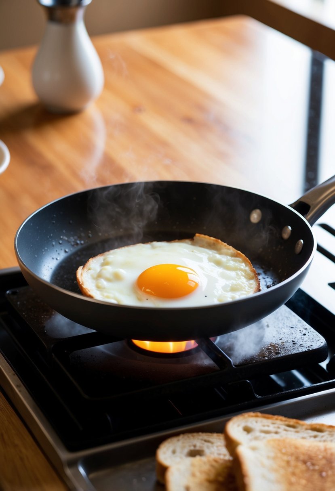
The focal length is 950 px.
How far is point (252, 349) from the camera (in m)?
0.660
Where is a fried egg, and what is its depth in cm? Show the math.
Pixel: (169, 273)
Edge pixels: (76, 276), (255, 272)
Span in pixels = sqrt((255 - 76)**2 + (276 - 272)**2) = 179 px
Real span ~ 13.3 cm
Distance = focal length * real span / span in pixels = 950 * 13.3 / 179 = 70.6 cm
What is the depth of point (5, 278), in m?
0.750
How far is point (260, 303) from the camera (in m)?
0.604
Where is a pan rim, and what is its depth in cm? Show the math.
Pixel: (144, 307)
Edge pixels: (16, 253), (316, 246)
Span in pixels = sqrt((316 - 16)**2 + (253 - 246)**2) = 300 px
Real span ~ 19.3 cm
Distance = focal length * real span / span in pixels = 950 * 19.3 / 300 = 61.1 cm
